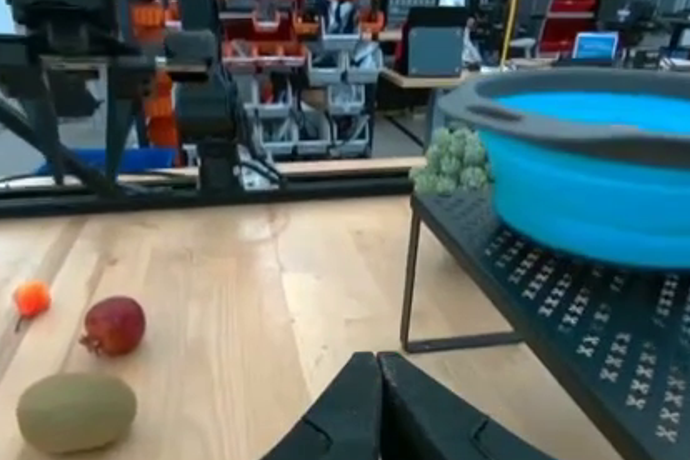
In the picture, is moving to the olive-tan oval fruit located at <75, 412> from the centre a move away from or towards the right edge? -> away from
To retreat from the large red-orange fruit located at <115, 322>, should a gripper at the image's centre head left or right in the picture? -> right
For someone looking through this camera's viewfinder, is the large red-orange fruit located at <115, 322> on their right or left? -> left
